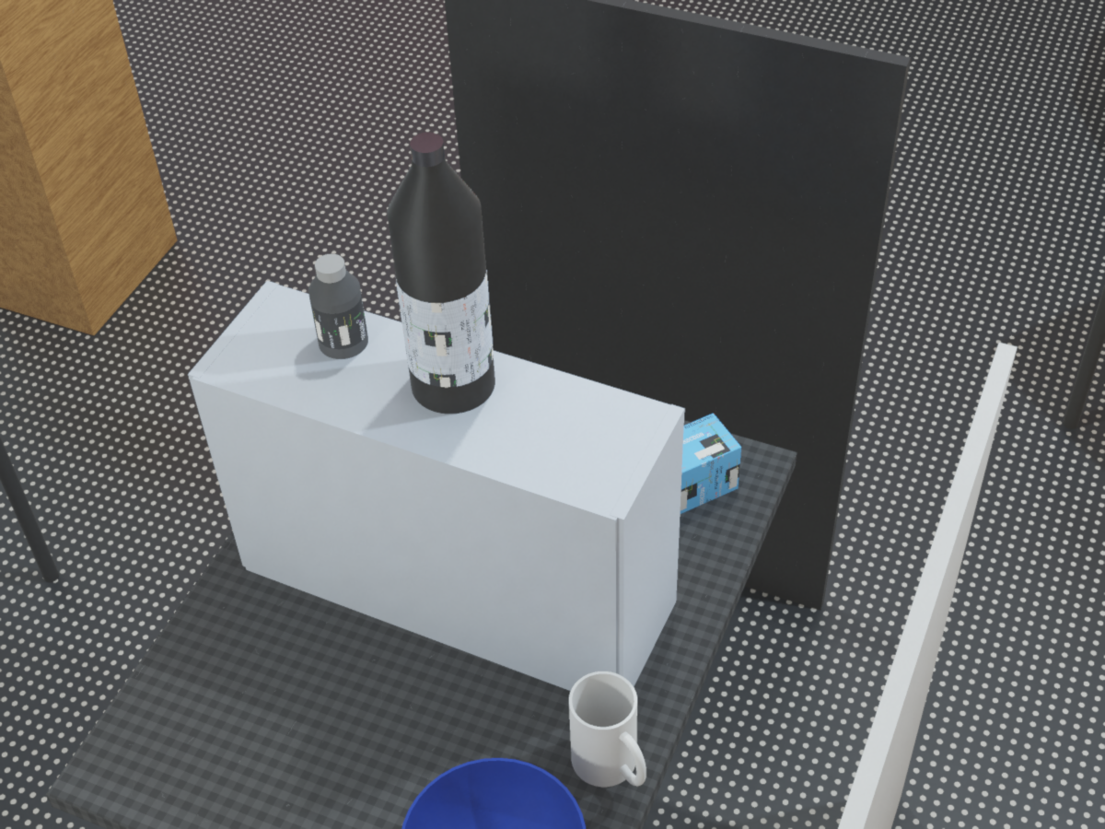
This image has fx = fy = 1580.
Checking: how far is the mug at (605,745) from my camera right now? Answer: 1.6m
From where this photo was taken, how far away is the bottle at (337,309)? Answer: 1.6m
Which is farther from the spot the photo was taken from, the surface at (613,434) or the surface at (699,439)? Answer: the surface at (699,439)
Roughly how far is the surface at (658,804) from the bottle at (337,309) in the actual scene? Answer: 1.2m
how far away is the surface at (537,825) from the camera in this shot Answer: 1.6m
